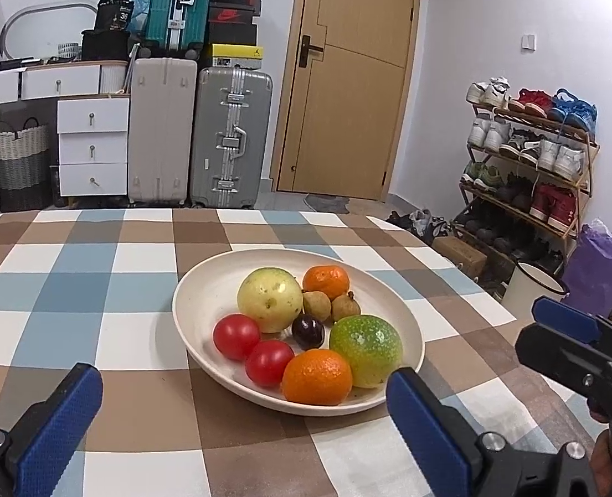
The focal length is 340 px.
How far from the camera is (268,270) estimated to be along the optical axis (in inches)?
9.74

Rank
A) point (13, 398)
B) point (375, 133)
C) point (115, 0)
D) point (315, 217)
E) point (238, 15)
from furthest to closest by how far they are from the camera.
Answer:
point (375, 133), point (238, 15), point (115, 0), point (315, 217), point (13, 398)

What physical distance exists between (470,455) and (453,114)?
7.614ft

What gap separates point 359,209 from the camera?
226.9 centimetres

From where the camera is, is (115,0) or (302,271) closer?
(302,271)

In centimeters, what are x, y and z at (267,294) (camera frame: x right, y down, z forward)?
(-2.6, 3.2, 23.1)

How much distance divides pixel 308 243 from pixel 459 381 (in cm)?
25.5

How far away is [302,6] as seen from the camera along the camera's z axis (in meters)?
1.746

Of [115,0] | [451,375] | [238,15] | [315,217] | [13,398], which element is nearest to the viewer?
[13,398]

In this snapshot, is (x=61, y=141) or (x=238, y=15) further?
(x=238, y=15)

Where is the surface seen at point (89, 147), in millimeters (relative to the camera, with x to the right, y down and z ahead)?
(-962, -485, 1280)

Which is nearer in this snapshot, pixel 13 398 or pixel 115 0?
pixel 13 398

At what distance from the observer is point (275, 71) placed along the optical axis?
1894 millimetres

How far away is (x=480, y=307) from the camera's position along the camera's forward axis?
0.381 meters

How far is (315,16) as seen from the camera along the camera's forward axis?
1806mm

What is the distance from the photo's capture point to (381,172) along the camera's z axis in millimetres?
2508

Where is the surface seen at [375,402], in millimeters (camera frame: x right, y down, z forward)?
(44, 88, 182)

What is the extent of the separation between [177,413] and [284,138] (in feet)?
6.911

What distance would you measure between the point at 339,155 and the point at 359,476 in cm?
230.0

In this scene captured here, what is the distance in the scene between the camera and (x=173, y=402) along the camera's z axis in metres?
0.181

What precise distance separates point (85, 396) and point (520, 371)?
0.360m

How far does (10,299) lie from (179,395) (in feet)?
0.601

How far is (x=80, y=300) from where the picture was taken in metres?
0.238
